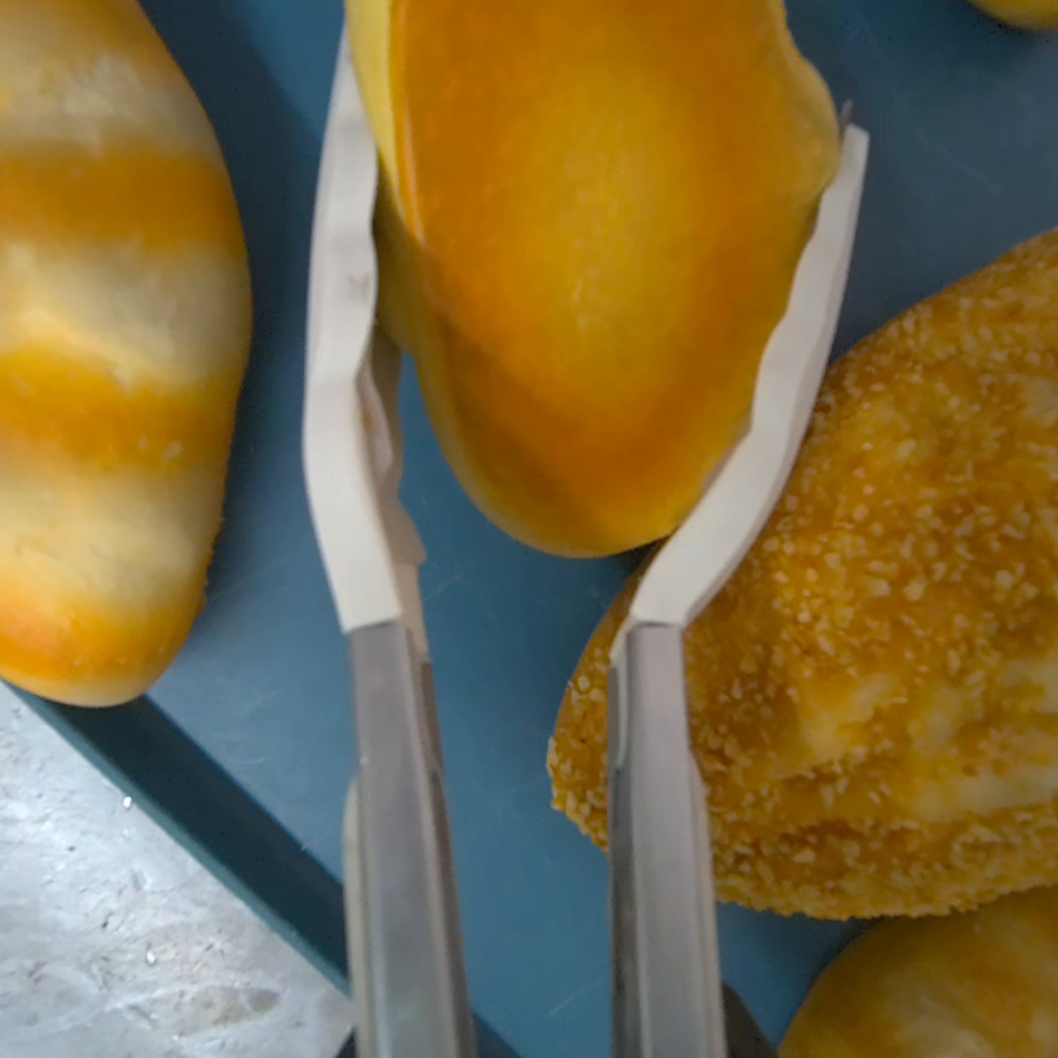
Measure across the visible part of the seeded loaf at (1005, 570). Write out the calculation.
Actual size ~ 10.6 cm
Opposite edges: (996, 895), (1014, 252)
Size in the image = sqrt((1014 - 996)**2 + (895 - 252)**2) = 643 px
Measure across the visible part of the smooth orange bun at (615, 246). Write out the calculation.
Actual size ~ 5.8 cm
Opposite edges: (378, 246), (803, 246)
Size in the image = 803 - 378 = 425 px
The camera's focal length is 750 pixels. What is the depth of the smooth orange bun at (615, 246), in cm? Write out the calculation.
Depth = focal length * actual size / size in the image = 750 * 5.8 / 425 = 10.2 cm
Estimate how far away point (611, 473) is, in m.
0.110
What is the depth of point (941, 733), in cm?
11.3
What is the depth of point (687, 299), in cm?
10.3
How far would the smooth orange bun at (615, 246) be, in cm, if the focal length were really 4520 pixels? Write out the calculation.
Depth = focal length * actual size / size in the image = 4520 * 5.8 / 425 = 61.7 cm
